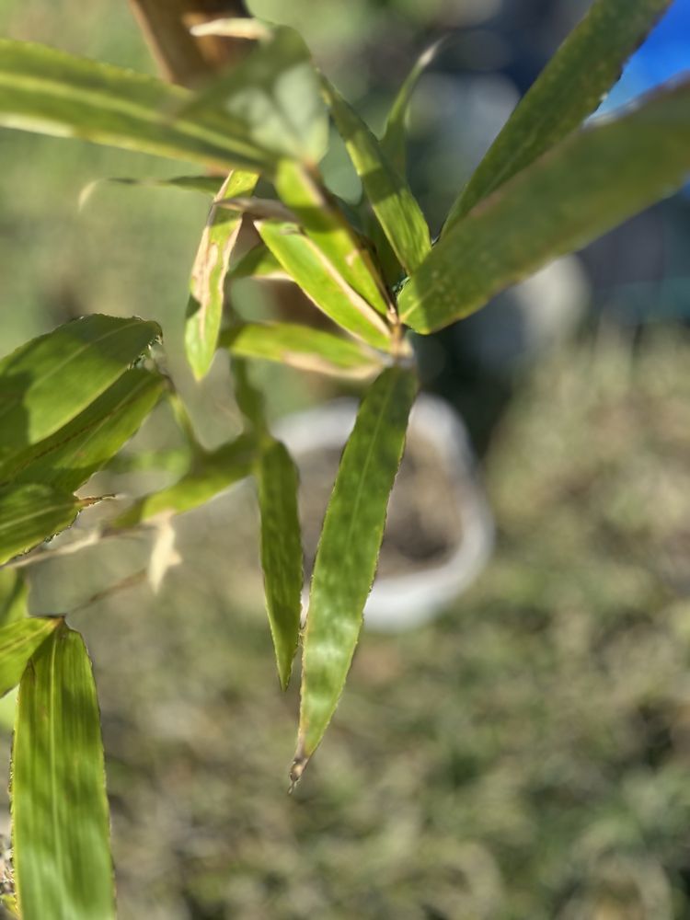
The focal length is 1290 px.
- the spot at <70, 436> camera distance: 0.423 meters.
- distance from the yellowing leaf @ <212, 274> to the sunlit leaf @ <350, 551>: 0.102 meters.
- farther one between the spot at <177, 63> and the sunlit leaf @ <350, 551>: The spot at <177, 63>.
